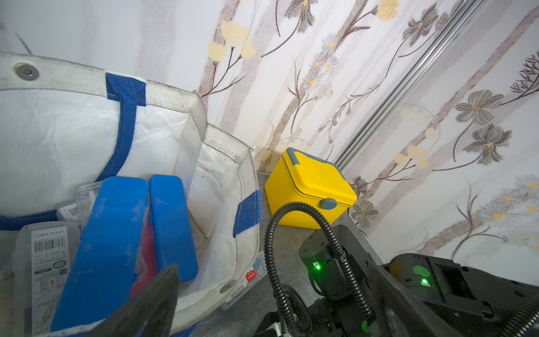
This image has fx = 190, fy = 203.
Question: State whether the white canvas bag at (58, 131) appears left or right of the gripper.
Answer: left

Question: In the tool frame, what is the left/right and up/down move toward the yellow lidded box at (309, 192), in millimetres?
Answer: right by 83 mm; down by 162 mm

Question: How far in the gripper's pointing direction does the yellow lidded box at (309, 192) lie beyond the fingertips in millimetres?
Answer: around 306 mm

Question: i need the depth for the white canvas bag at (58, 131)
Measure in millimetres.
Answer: around 213 mm

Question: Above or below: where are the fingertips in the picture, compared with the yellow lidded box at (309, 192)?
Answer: below

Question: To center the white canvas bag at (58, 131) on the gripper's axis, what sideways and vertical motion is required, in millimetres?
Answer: left by 245 mm; up by 25 mm

